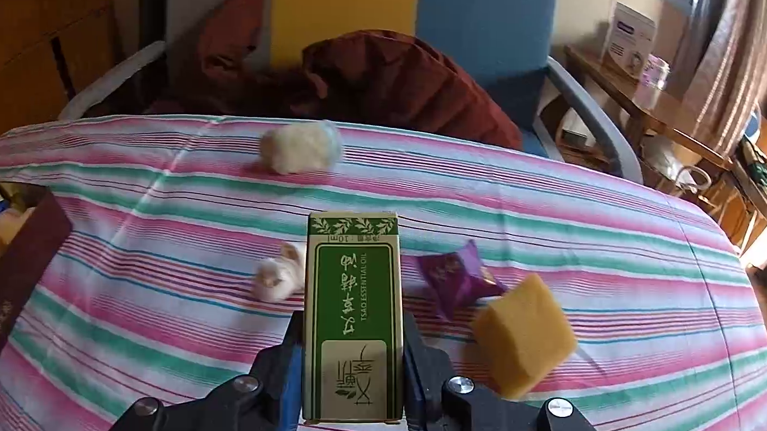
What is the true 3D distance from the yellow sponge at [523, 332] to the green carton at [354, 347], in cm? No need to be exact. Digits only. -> 14
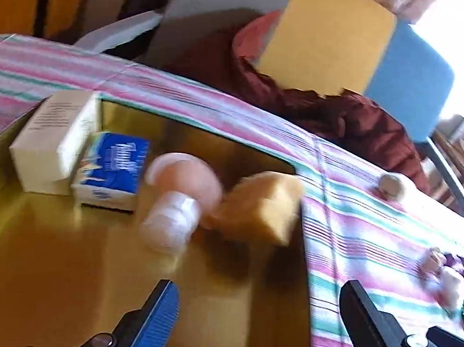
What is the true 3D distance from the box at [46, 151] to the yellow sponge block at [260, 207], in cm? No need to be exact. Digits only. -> 17
